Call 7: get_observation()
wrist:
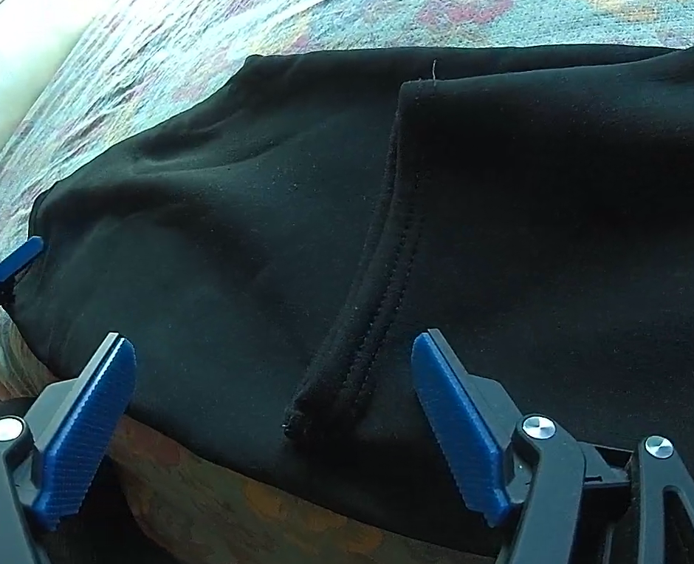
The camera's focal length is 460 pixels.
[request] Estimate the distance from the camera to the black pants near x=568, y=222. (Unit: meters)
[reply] 0.135 metres
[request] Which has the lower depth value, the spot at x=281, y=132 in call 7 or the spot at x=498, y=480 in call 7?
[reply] the spot at x=498, y=480 in call 7
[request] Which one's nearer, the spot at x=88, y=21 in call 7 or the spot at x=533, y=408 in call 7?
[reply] the spot at x=533, y=408 in call 7
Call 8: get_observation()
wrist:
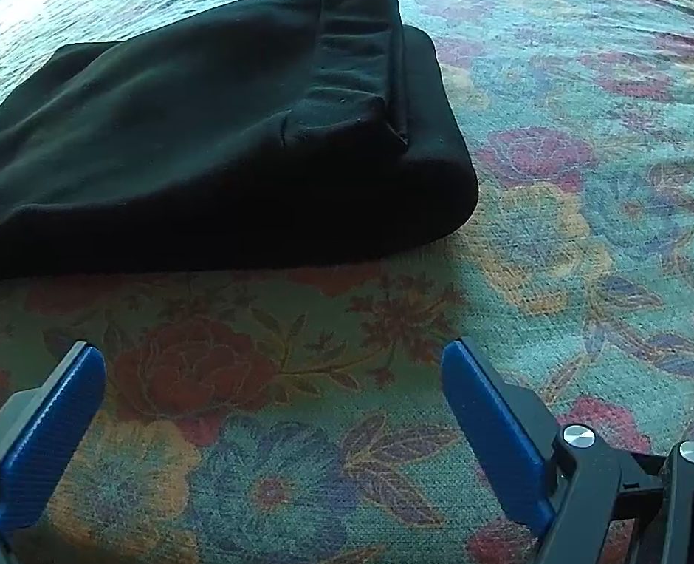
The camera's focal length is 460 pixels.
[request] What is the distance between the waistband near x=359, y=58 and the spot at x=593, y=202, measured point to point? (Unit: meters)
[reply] 0.141 metres
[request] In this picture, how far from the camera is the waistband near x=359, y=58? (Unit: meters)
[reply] 0.209 metres
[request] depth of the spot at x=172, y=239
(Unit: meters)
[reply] 0.185 metres
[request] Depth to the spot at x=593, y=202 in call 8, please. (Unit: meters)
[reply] 0.205 metres
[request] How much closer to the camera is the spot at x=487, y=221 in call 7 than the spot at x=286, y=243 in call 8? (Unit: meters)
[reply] 0.046 metres
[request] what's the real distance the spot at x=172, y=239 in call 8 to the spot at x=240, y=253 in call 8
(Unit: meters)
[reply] 0.031 metres
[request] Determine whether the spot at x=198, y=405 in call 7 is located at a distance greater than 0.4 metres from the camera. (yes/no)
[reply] no
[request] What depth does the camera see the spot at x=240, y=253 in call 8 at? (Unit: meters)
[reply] 0.195 metres
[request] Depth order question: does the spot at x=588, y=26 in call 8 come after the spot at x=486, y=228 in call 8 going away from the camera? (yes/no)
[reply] yes
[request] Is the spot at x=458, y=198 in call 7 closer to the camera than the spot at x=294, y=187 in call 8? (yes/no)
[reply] yes
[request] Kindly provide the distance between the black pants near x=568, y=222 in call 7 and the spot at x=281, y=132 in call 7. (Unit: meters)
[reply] 0.171 metres
